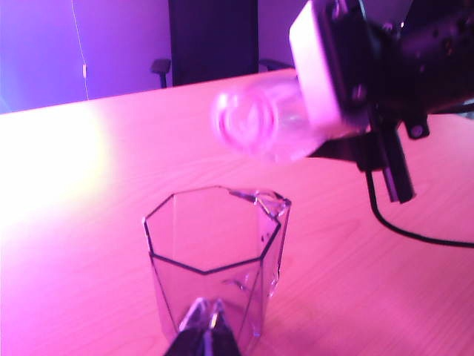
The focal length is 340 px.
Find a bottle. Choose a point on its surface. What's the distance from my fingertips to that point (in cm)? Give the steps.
Where the fingertips would meet: at (210, 313), depth: about 9.5 cm
Bottle: at (261, 119), depth: about 18.9 cm
Ahead = object depth - fingertip depth = 18.9 - 9.5 = 9.4 cm
Right of the fingertips: about 1.9 cm
Down from the fingertips: about -7.2 cm
Total distance = sqrt(ahead^2 + right^2 + down^2) = sqrt(9.4^2 + 1.9^2 + (-7.2)^2) = 12.0 cm
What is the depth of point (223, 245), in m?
0.251
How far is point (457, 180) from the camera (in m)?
0.458
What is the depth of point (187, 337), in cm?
8.0
